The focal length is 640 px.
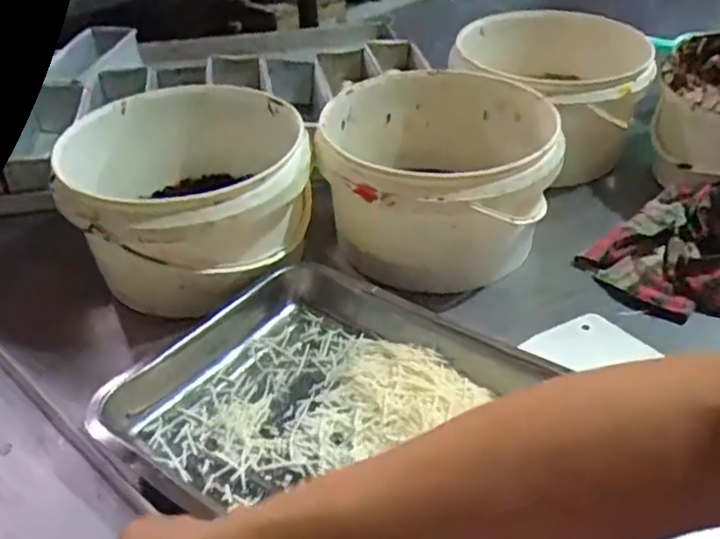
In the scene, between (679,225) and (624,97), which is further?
(624,97)

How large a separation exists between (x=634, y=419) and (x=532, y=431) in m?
0.04

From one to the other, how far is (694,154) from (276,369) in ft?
1.66

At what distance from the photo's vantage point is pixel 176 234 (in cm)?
53.3

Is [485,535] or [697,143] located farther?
[697,143]

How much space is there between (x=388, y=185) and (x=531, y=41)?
430 millimetres

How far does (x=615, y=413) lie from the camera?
24.6 cm

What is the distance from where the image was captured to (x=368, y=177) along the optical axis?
1.847ft

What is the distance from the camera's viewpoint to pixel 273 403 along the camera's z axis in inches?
20.66

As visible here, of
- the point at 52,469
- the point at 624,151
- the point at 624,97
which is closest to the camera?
the point at 52,469

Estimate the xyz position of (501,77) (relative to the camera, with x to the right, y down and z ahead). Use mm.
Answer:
(155, -211, 698)

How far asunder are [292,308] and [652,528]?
1.317 feet

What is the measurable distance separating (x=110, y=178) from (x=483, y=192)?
0.43m

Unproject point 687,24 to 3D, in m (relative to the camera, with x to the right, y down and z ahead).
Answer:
(1.057, -0.791, 2.054)

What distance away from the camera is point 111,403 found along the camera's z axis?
1.599ft

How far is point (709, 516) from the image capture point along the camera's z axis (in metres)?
0.25

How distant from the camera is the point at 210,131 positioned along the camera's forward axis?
0.72 m

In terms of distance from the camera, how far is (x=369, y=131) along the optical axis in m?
0.73

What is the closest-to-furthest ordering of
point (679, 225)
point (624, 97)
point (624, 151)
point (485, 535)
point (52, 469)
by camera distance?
point (485, 535)
point (52, 469)
point (679, 225)
point (624, 97)
point (624, 151)

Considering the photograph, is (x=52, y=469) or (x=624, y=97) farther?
(x=624, y=97)

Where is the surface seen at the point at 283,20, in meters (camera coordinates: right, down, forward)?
(-0.289, -0.941, 2.401)

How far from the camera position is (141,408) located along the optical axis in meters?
0.50

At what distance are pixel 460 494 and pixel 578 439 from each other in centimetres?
5.3
